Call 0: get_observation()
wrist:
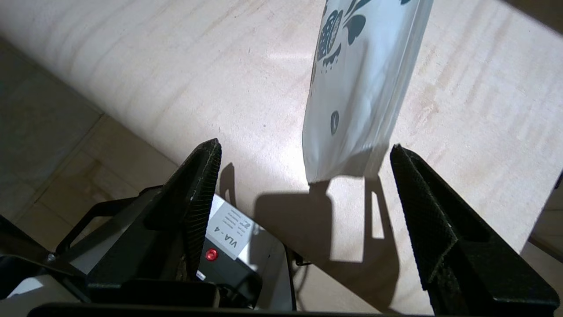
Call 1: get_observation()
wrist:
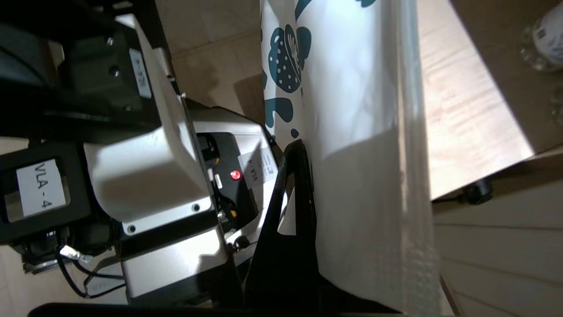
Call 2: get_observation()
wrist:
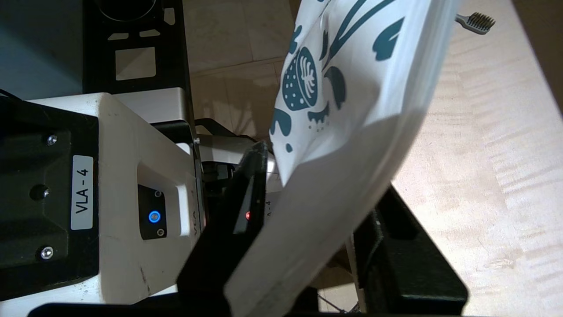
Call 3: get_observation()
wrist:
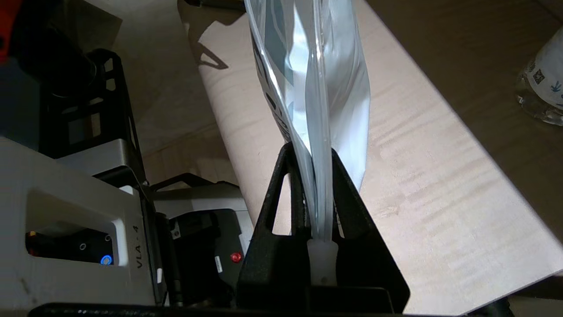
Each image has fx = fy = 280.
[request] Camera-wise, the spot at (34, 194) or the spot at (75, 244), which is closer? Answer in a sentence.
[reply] Out of the spot at (34, 194) and the spot at (75, 244), closest to the camera is the spot at (34, 194).
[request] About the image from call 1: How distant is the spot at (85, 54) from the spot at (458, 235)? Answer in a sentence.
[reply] The distance of the spot at (458, 235) from the spot at (85, 54) is about 957 mm.
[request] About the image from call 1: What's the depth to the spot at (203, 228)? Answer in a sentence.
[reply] Seen from the camera, the spot at (203, 228) lies at a depth of 427 mm.
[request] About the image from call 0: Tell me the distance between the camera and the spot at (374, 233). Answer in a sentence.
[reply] The range from the camera to the spot at (374, 233) is 159 mm.
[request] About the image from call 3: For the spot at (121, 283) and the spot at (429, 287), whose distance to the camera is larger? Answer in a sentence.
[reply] Of the two, the spot at (121, 283) and the spot at (429, 287), the farther is the spot at (121, 283).
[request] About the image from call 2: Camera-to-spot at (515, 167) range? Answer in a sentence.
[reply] The spot at (515, 167) appears at a camera distance of 253 mm.
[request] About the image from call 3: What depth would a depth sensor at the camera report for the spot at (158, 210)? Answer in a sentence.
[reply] The picture puts the spot at (158, 210) at a depth of 822 mm.
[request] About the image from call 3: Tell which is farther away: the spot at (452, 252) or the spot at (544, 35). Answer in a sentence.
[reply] Checking the spot at (452, 252) against the spot at (544, 35), the farther from the camera turns out to be the spot at (544, 35).
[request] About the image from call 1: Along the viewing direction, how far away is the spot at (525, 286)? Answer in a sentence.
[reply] The picture puts the spot at (525, 286) at a depth of 653 mm.
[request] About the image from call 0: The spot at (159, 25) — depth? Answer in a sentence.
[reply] Looking through the camera, the spot at (159, 25) is about 180 mm away.
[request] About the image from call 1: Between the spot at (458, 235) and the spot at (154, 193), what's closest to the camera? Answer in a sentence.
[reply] Of the spot at (458, 235) and the spot at (154, 193), the one in front from the camera's view is the spot at (154, 193).
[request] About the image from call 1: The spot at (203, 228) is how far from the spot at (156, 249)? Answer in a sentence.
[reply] The distance of the spot at (156, 249) from the spot at (203, 228) is about 71 mm.
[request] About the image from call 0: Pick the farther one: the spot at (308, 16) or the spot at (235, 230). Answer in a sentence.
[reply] Checking the spot at (308, 16) against the spot at (235, 230), the farther from the camera turns out to be the spot at (235, 230).
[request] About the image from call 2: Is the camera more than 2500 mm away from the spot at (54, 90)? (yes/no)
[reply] No
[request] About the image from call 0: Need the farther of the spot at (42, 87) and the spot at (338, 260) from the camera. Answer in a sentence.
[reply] Of the spot at (42, 87) and the spot at (338, 260), the camera is farther from the spot at (42, 87).
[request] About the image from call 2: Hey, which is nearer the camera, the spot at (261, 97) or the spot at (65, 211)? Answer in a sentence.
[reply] Comparing the spot at (261, 97) and the spot at (65, 211), the smaller distance from the camera belongs to the spot at (65, 211).
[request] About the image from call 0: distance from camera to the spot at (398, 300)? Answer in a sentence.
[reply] The range from the camera to the spot at (398, 300) is 156 mm.
